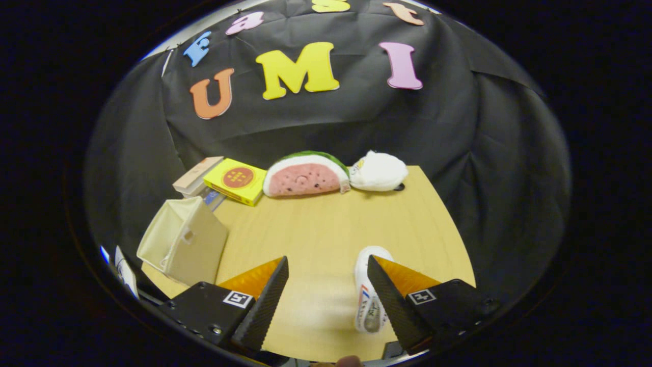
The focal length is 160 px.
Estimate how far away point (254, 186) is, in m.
0.567
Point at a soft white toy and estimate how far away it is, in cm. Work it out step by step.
Pixel: (378, 172)
Opposite edges: (350, 166), (405, 178)
Size in the image = sqrt((405 - 350)^2 + (178 - 166)^2) = 56 px
Actual size: about 18.8 cm
Distance from the camera = focal length * actual size / size in the image = 160 * 18.8 / 56 = 53.7 cm
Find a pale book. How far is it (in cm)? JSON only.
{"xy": [196, 176], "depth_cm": 55.6}
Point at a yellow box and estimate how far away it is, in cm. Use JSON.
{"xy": [237, 181], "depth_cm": 56.7}
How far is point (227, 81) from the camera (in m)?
0.552
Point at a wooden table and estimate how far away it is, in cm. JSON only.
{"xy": [331, 229], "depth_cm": 43.2}
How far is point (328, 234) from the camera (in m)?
0.416
